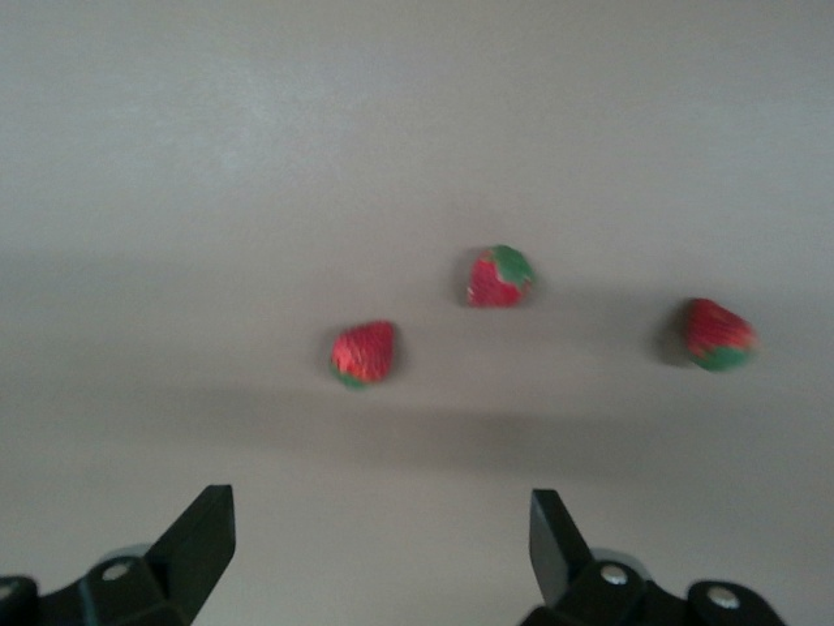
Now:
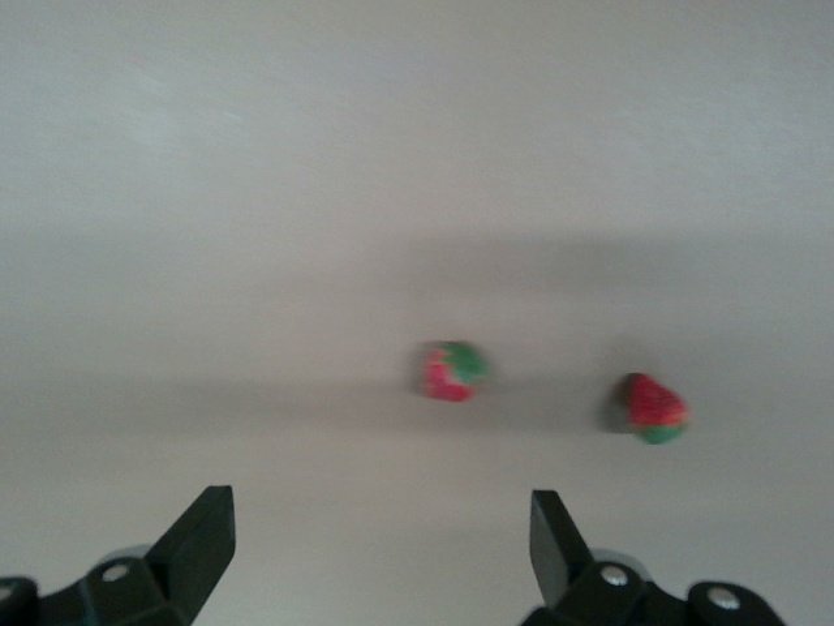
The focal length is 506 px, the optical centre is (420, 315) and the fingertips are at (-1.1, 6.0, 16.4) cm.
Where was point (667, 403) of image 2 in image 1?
[733, 325]
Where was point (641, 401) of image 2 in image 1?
[703, 323]
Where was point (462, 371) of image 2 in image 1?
[512, 268]
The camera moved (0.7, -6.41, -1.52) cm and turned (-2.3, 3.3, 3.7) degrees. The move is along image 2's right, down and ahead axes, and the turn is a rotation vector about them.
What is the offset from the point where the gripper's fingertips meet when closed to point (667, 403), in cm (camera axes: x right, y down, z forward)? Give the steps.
Match in image 1: (733, 325)
Lens distortion: small
Corrected for the turn = (733, 325) rotated by (2.3, -3.3, -3.7) degrees = (694, 286)
Shift in y = 286 - 403 = -117 px
Pixels from centre = 286 - 315 = -29 px
Depth = (focal length * move down - pixels from centre * move ahead) / shift = (506 * (-6.41) - (-29) * (-1.52)) / (-117) = (-3243.46 - 44.08) / (-117) = -3287.54 / (-117) = 28.1 cm
Right of the camera = (x - centre x) * depth / focal length = (667 - 420) * 28.1 / 506 = 13.7 cm
Down from the camera = (y - centre y) * depth / focal length = (403 - 315) * 28.1 / 506 = 4.9 cm
Offset = (right, down, depth) - fingertips = (13.7, 4.9, 28.1) - (-1.1, 6.0, 16.4) = (14.8, -1.1, 11.7) cm
If I closed now, would that point be between the fingertips? no
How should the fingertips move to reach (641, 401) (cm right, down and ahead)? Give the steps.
Match in image 1: (703, 323)
Lens distortion: small
Corrected for the turn = (703, 323) rotated by (2.3, -3.3, -3.7) degrees = (665, 286)
Shift in y = 286 - 401 = -115 px
Pixels from centre = 286 - 315 = -29 px
Depth = (focal length * move down - pixels from centre * move ahead) / shift = (506 * (-6.41) - (-29) * (-1.52)) / (-115) = (-3243.46 - 44.08) / (-115) = -3287.54 / (-115) = 28.6 cm
Right of the camera: about 12.6 cm
Down from the camera: about 4.9 cm
Offset = (right, down, depth) - fingertips = (12.6, 4.9, 28.6) - (-1.1, 6.0, 16.4) = (13.7, -1.1, 12.2) cm
If I closed now, would that point be between the fingertips? no
